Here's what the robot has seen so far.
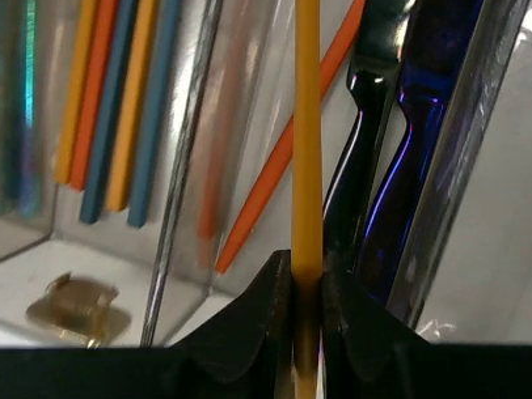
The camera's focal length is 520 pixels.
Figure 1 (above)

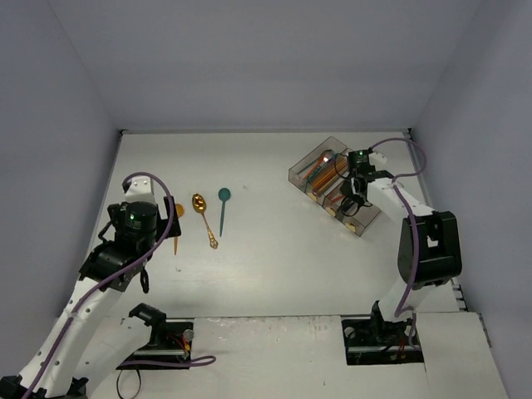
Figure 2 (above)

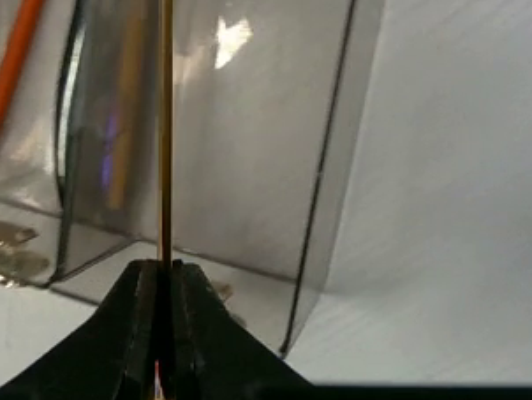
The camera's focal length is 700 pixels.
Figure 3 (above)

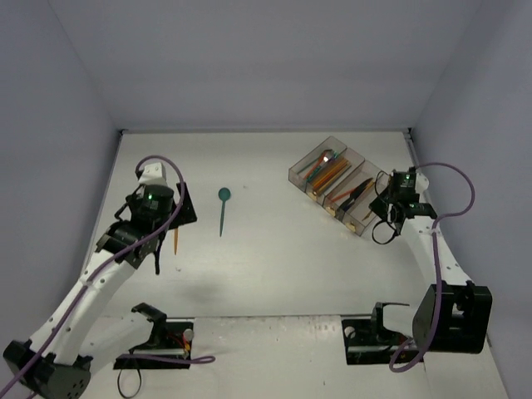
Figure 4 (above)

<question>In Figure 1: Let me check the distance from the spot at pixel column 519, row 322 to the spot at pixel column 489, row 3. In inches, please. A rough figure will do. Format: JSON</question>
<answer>{"result_in": 5}</answer>
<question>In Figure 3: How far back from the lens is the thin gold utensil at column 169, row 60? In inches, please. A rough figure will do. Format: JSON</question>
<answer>{"result_in": 10}</answer>
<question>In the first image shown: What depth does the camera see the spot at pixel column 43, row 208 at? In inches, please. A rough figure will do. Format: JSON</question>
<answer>{"result_in": 9}</answer>
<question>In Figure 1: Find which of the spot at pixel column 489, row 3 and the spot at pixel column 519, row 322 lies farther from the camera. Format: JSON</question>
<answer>{"result": "spot at pixel column 519, row 322"}</answer>
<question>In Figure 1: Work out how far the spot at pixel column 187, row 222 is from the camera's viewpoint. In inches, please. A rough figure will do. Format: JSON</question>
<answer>{"result_in": 8}</answer>
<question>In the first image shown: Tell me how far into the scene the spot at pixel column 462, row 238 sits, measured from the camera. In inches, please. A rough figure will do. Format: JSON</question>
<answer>{"result_in": 8}</answer>
